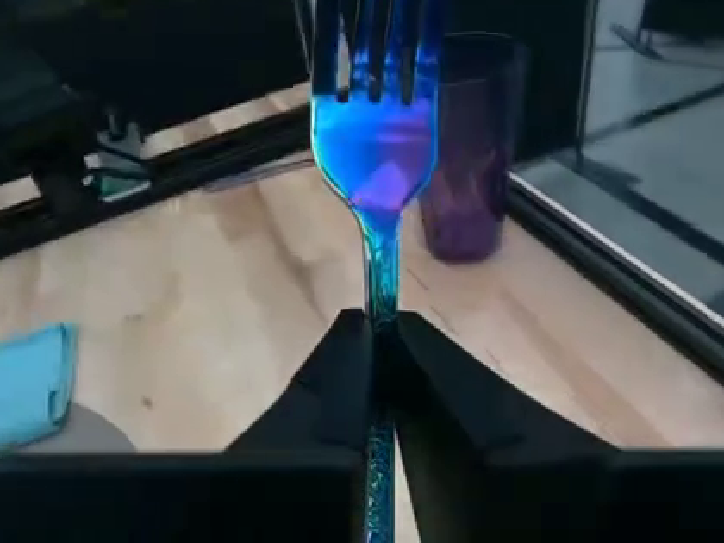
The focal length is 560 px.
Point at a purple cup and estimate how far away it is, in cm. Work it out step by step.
Location: (464, 197)
Edge pixels: (454, 261), (490, 32)
Apparent span = sqrt((490 - 454)^2 + (261 - 32)^2) = 232 px
Real span: about 16.9 cm
Distance from the camera = focal length * real span / apparent span = 560 * 16.9 / 232 = 40.8 cm
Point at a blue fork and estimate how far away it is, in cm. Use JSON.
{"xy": [373, 119], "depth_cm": 10.1}
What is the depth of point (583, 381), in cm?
33.8
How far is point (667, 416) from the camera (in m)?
0.312
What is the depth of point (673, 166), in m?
1.862
